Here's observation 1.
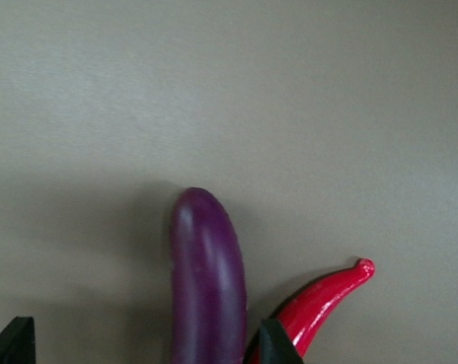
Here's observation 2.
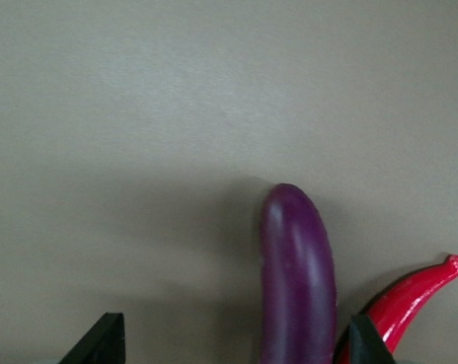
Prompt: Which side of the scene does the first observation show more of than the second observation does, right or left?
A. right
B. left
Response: A. right

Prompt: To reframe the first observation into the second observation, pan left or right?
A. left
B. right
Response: A. left

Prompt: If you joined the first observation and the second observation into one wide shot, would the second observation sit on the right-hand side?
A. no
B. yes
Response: A. no

